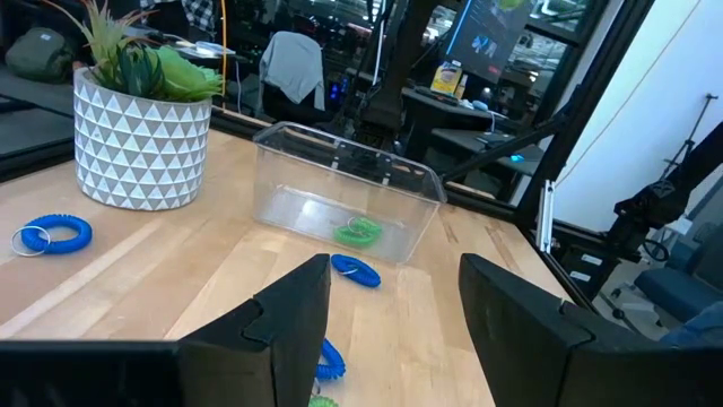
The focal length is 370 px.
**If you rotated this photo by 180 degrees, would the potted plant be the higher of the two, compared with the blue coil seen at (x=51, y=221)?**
No.

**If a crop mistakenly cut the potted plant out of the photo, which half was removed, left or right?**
Left.

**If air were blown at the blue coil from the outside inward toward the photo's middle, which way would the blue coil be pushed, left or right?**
Right.

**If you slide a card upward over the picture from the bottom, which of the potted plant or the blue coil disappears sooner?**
The blue coil.

